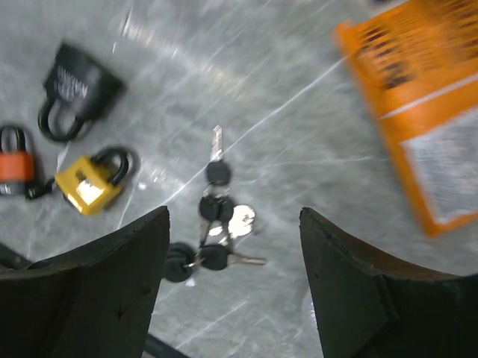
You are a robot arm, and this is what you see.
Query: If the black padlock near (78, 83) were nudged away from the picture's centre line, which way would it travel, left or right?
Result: left
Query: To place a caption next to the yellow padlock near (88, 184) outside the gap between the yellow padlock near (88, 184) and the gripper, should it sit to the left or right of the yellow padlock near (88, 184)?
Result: left
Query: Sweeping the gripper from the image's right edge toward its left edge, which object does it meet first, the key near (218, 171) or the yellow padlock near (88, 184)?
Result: the key
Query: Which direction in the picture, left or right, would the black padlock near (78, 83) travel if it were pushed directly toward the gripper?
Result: right
